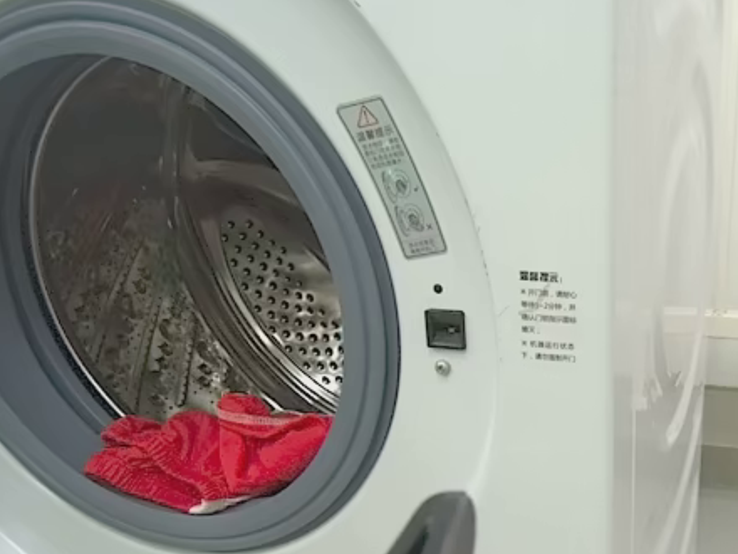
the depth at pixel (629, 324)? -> Pixel (629, 324) sits about 41.9 cm away.
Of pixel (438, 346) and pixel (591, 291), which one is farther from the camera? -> It's pixel (438, 346).
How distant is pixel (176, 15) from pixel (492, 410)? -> Straight line: 26.1 cm.
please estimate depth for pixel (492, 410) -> That's 45.0 cm.
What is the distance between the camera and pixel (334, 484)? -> Roughly 51.2 cm.
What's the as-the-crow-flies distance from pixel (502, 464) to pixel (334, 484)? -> approx 12.0 cm
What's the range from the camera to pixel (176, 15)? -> 48.0 cm, roughly.
